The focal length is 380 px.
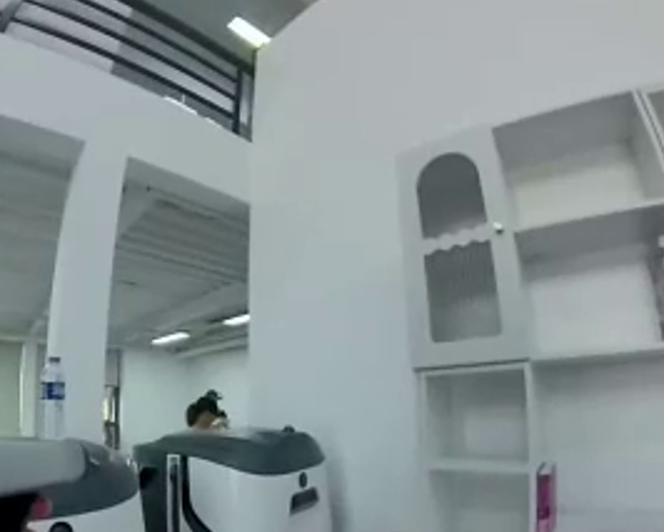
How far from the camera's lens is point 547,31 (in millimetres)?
1382

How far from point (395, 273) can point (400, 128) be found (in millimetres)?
693

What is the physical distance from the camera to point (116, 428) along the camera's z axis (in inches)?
214.29

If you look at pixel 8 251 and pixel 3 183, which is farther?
pixel 8 251

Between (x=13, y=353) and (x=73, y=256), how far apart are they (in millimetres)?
5310

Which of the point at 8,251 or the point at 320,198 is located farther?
the point at 8,251

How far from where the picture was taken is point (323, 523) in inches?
47.41

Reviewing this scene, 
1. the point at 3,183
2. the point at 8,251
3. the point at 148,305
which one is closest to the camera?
the point at 3,183

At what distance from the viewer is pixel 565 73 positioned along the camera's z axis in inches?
50.95

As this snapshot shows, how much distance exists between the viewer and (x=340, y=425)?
4.965 ft

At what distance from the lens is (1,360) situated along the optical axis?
4.664 m

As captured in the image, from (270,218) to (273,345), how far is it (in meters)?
0.755

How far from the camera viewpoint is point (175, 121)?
2.160m

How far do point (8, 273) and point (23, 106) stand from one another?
3.073 metres

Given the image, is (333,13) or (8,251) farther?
(8,251)

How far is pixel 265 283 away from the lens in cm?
209.8

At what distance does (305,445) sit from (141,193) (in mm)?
2009

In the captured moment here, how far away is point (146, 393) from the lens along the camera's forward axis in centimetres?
582.7

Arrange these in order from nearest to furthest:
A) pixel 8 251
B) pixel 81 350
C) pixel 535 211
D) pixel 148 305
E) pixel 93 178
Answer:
pixel 535 211, pixel 81 350, pixel 93 178, pixel 8 251, pixel 148 305

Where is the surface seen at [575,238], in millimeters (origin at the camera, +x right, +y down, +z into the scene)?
(687, -101, 988)

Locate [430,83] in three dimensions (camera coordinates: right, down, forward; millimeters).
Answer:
(448, -846, 1696)

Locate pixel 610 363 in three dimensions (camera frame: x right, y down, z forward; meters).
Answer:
(0.837, 0.253, 0.960)

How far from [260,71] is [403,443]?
2764mm
